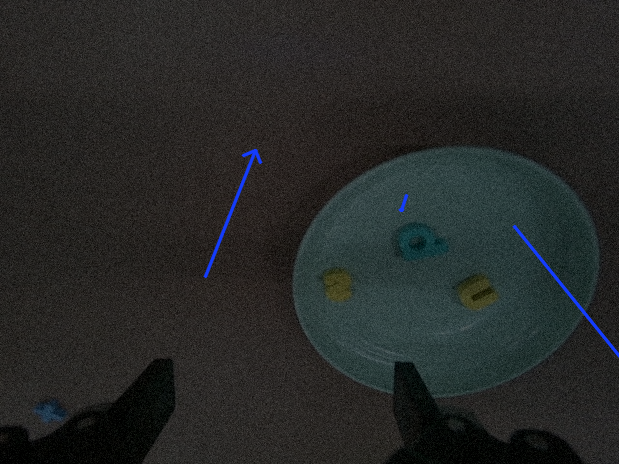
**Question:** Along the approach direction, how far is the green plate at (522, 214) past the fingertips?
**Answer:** 3.4 in

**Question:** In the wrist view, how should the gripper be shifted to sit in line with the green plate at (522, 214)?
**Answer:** 5.9 in to the right, then 2.5 in up

